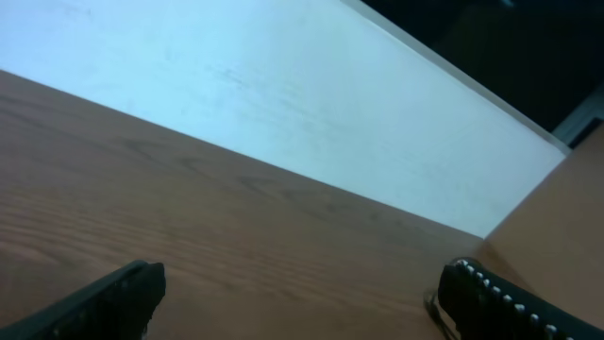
**What's the lateral misalignment of the wooden side board located at (x=300, y=263) relative to the jaws? Tell me briefly.**
About 0.2 inches to the left.

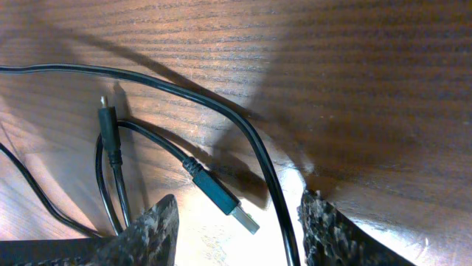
**What's the lateral misalignment of the small plug located at (x=220, y=195) relative to the jaws? Tell me briefly.**
About 0.2 inches to the left.

